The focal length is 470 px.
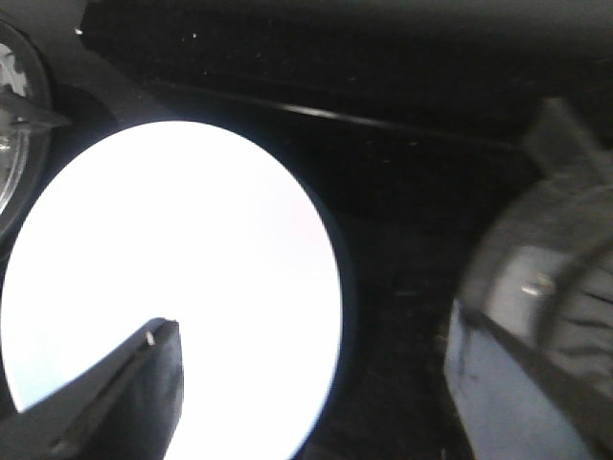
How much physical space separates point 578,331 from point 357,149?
121 millimetres

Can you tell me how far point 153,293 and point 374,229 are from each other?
12.0 centimetres

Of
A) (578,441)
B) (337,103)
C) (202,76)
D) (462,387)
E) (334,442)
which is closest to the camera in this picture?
(578,441)

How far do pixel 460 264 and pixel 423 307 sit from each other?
0.025 meters

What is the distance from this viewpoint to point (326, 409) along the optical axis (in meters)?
0.219

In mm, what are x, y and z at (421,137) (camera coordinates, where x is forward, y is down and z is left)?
(229, -39, -57)

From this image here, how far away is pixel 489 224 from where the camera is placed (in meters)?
0.214

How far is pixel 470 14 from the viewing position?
0.237m

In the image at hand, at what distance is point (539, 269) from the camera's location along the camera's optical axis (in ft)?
0.643

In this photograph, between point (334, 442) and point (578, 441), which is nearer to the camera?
point (578, 441)

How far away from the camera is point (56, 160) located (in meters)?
0.285

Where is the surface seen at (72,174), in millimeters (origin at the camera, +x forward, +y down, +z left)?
(256, -24, 125)

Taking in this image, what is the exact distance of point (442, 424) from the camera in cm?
20.6

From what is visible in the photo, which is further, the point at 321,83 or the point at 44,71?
the point at 44,71

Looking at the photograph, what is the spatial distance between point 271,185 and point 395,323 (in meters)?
0.086

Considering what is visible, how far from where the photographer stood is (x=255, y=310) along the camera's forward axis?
0.761ft

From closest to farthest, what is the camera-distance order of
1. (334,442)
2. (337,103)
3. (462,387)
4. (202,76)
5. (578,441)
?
(578,441) < (462,387) < (334,442) < (337,103) < (202,76)

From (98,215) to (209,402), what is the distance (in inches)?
4.68

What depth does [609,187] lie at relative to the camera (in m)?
0.188

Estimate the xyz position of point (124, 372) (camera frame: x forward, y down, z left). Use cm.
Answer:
(8.7, 2.8, 3.3)

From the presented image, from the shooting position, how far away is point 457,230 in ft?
0.712

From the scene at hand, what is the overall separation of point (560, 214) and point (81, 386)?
0.187m
